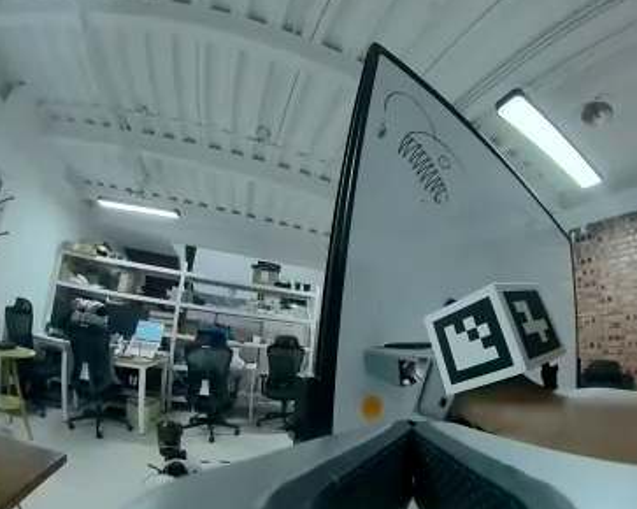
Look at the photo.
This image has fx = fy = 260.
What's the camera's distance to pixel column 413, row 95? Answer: 18.4 inches
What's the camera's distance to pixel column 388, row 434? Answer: 3.3 inches
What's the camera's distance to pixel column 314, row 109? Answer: 85.4 inches
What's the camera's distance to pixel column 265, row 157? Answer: 114.4 inches
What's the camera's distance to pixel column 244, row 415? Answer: 134.3 inches
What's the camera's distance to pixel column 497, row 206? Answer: 21.3 inches
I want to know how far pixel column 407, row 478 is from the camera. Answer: 3.2 inches
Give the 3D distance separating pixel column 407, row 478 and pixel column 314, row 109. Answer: 96.5 inches
